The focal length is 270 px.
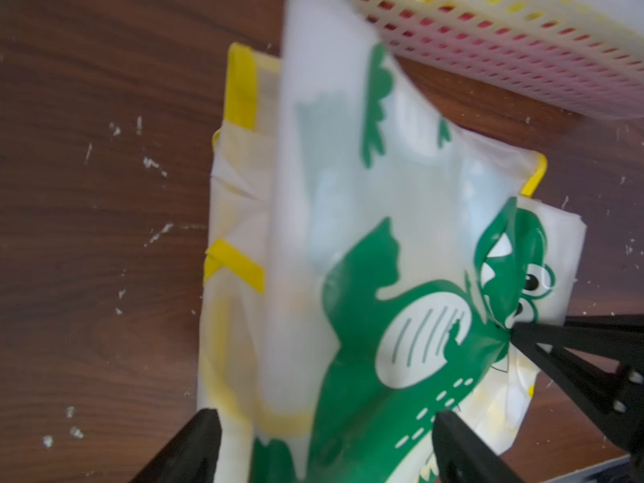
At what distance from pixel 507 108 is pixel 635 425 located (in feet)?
0.687

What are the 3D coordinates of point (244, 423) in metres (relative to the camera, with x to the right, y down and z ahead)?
(-0.037, 0.082, 0.125)

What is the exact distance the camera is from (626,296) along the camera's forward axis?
0.288m

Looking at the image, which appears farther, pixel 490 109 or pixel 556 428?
pixel 556 428

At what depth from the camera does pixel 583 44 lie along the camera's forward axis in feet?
0.465

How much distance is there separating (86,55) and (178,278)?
102mm

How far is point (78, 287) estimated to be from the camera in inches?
5.11

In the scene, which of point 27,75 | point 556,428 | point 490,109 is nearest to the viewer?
point 27,75

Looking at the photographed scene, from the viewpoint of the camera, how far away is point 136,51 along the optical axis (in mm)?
134

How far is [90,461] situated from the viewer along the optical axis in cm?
13.3

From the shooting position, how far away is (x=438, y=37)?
0.502 ft

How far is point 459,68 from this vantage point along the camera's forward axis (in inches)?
7.21

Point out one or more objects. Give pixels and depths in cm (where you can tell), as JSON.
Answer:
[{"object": "raincoat", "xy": [360, 251]}, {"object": "basket", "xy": [527, 54], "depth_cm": 15.7}]

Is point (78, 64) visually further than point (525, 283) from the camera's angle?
No

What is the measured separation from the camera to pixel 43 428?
12.7cm

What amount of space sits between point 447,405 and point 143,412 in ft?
0.544

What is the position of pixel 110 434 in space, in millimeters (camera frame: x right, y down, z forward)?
(-108, 93, 135)

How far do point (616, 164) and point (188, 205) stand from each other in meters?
0.383
